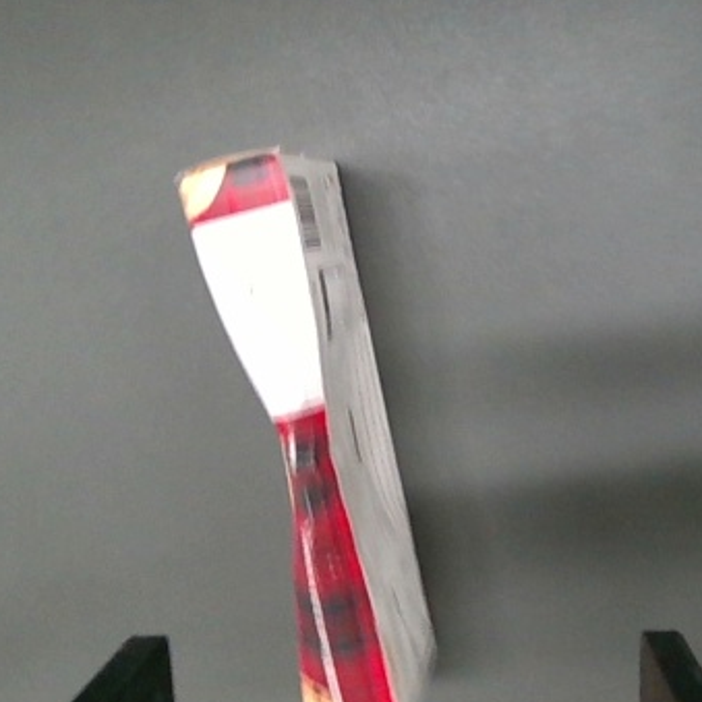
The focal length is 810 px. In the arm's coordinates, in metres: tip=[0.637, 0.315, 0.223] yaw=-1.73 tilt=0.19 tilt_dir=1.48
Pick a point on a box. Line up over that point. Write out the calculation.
Box: at (268, 218)
Spot straight below the gripper: (518, 410)
Error right in the image ~ -0.086 m
Error up in the image ~ 0.087 m
Image right, in the arm's axes = (cos(yaw), sin(yaw)) = (cos(-1.73), sin(-1.73)) = (-0.159, -0.987)
Image up, in the arm's axes = (-sin(yaw), cos(yaw)) = (0.987, -0.159)
Move = error right * image right + error up * image up = -0.086 * (-0.159, -0.987) + 0.087 * (0.987, -0.159) = (0.100, 0.071) m
Target = tip + move = (0.637, 0.315) + (0.100, 0.071) = (0.737, 0.386) m
Length of the move = sqrt(0.100**2 + 0.071**2) = 0.123 m
Already lined up (within 0.02 m)? 0.123 >= 0.02, so no
